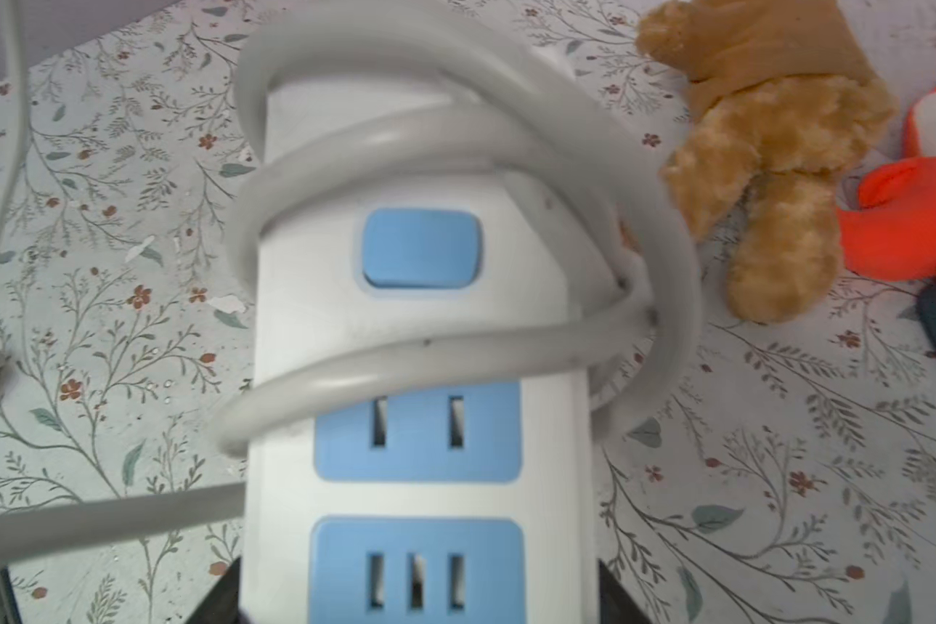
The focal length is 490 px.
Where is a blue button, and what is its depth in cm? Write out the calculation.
Location: (420, 245)
Edges: (362, 247), (481, 249)
Span in the image = sqrt((481 - 362)^2 + (249 - 247)^2) = 119 px
Real span ≈ 1.9 cm
Depth = focal length * real span / span in the image = 490 * 1.9 / 119 = 7.8 cm
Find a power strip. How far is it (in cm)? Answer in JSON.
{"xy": [420, 581], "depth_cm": 7.2}
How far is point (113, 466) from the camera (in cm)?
32.3
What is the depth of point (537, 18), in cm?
55.3
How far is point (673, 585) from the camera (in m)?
0.279
